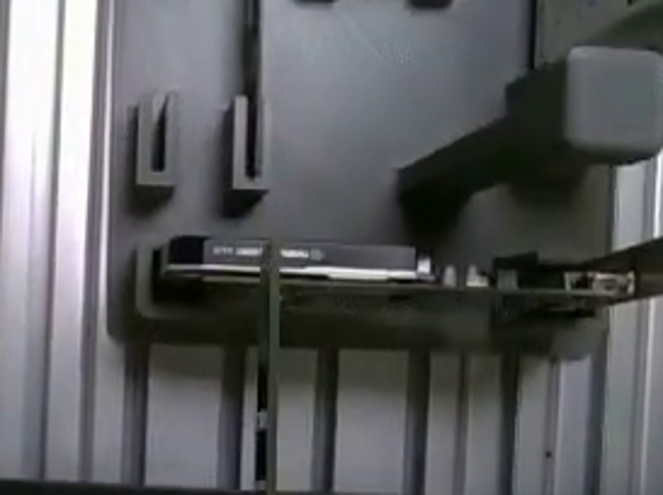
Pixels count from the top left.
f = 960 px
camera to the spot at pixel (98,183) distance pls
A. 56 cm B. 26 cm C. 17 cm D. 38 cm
D
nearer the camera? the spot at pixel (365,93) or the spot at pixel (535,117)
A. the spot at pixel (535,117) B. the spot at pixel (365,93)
A
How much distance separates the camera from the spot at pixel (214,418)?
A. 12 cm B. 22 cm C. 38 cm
C
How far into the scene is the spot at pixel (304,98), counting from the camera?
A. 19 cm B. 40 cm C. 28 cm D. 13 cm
B
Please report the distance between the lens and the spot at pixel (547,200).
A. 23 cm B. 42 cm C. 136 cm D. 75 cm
B
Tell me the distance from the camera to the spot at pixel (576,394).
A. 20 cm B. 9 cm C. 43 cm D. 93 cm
C
